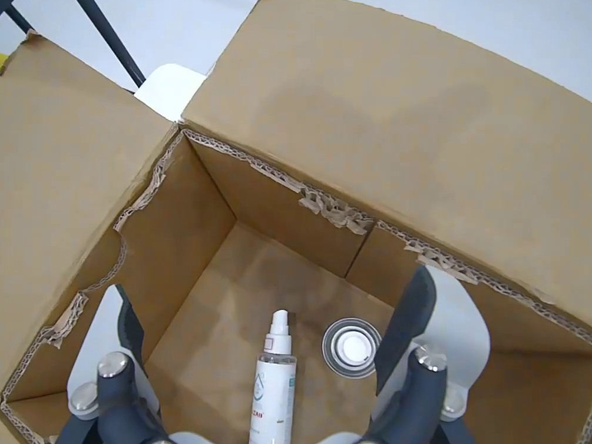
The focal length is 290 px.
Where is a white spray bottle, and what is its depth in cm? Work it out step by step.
Pixel: (274, 398)
Edge pixels: (254, 381), (294, 384)
Apparent size = √((294 - 254)² + (384 - 381)²) = 40 px
Real size ≈ 3.7 cm
Distance = focal length · real size / apparent size = 290 · 3.7 / 40 = 26.8 cm
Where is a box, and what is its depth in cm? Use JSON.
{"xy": [274, 199], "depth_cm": 22.2}
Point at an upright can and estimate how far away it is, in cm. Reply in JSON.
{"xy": [351, 348], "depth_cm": 28.7}
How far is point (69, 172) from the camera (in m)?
0.178
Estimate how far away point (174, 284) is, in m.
0.289
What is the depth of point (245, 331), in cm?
30.9
